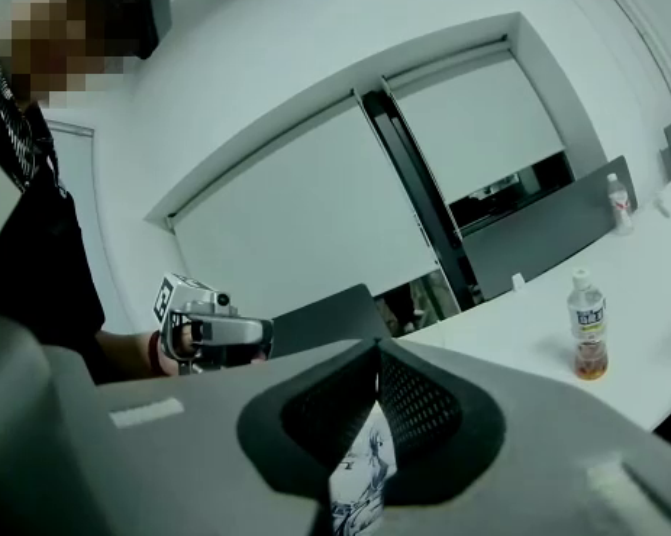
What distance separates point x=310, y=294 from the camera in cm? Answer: That's 103.2 centimeters.
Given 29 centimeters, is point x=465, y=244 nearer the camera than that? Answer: no
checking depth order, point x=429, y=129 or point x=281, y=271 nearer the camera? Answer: That's point x=429, y=129.
